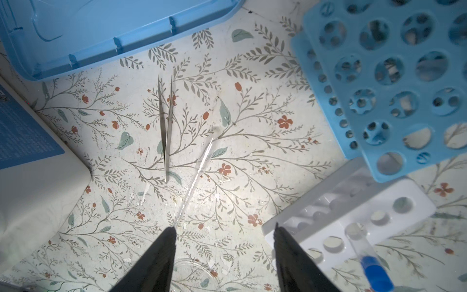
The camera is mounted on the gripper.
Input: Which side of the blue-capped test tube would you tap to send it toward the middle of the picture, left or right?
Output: right
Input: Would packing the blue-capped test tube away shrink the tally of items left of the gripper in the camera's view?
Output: no
